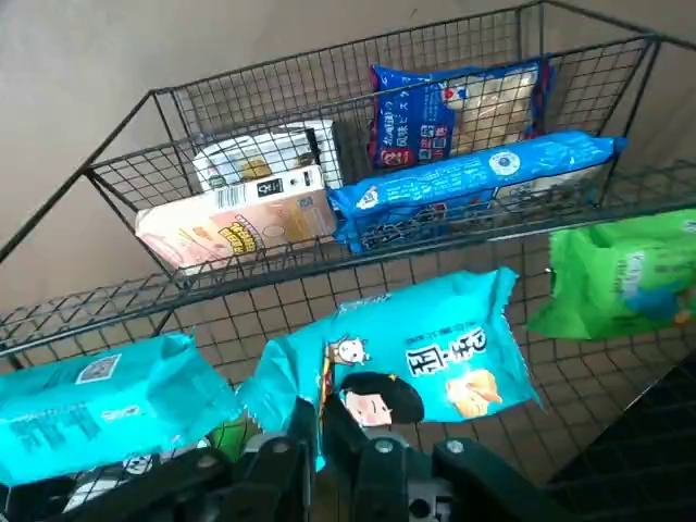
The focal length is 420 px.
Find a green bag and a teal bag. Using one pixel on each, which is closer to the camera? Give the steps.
Green bag: at (624, 282), depth ≈ 15.3 cm
Teal bag: at (146, 397), depth ≈ 17.5 cm
Depths: 15.3 < 17.5
Answer: green bag
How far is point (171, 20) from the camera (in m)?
0.448
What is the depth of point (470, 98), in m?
0.433
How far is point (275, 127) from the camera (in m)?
0.450
